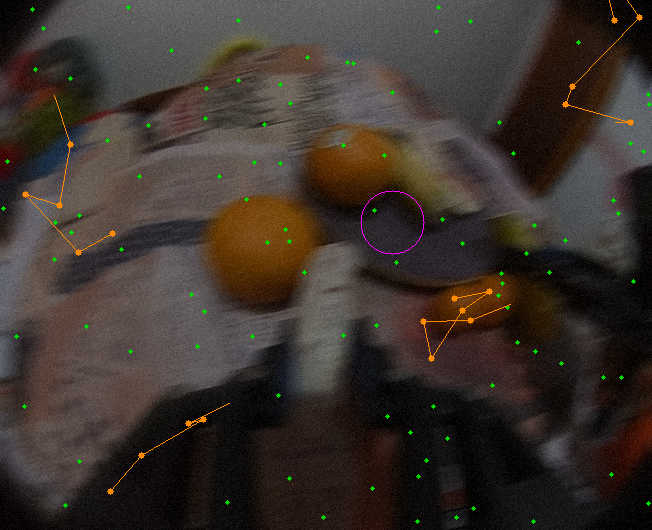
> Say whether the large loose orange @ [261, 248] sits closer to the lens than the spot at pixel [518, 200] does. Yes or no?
yes
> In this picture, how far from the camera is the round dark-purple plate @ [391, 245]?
roughly 7.1 in
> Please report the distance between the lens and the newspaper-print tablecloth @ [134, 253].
roughly 5.2 in
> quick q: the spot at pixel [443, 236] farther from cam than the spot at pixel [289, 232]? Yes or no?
yes
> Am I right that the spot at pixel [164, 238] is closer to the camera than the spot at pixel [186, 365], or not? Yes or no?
no
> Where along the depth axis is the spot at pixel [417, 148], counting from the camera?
roughly 8.8 in
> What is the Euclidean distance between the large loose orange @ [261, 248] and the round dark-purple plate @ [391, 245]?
roughly 4.1 in
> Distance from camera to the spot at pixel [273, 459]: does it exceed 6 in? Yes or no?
no
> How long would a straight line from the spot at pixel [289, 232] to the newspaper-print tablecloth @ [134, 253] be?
roughly 4.4 in
